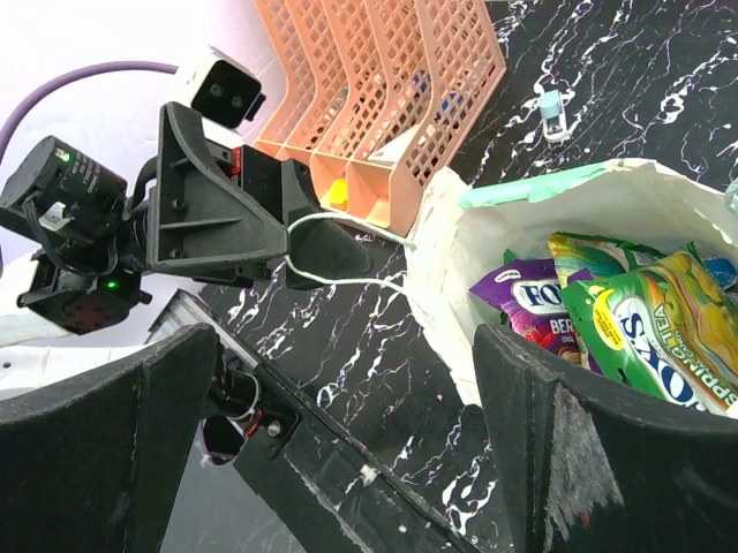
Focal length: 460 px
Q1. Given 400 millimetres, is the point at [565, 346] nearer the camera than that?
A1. yes

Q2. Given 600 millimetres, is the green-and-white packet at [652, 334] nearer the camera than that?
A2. yes

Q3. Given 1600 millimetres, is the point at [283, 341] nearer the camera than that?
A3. yes

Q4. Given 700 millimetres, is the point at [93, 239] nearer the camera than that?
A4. yes

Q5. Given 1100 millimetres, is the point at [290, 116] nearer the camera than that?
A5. yes

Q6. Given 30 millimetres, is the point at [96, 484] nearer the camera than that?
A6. no

